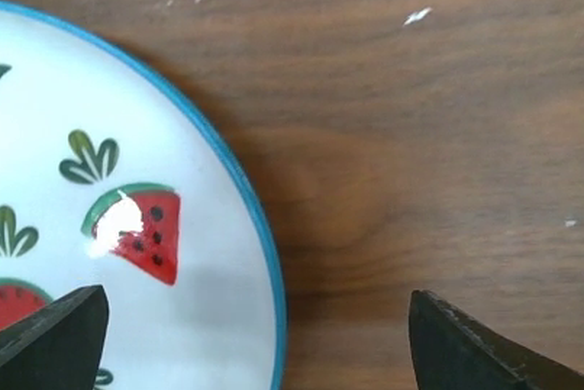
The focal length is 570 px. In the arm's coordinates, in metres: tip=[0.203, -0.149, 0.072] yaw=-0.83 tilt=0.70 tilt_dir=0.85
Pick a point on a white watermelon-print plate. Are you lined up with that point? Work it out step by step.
White watermelon-print plate: pixel (5, 164)
Going straight down, the gripper lands at: (267, 272)
Gap right in the image ≈ -0.088 m
Gap up in the image ≈ 0.033 m
Image right, in the arm's axes = (cos(yaw), sin(yaw)) = (cos(-0.83), sin(-0.83)) = (0.675, -0.738)
Image up, in the arm's axes = (-sin(yaw), cos(yaw)) = (0.738, 0.675)
Move = gap right × image right + gap up × image up = -0.088 × (0.675, -0.738) + 0.033 × (0.738, 0.675) = (-0.035, 0.087) m
Goal = tip + move = (0.203, -0.149) + (-0.035, 0.087) = (0.168, -0.062) m
Distance to move = √((-0.035)² + 0.087²) = 0.094 m
Lined up (within 0.02 m)? 0.094 ≥ 0.02, so no
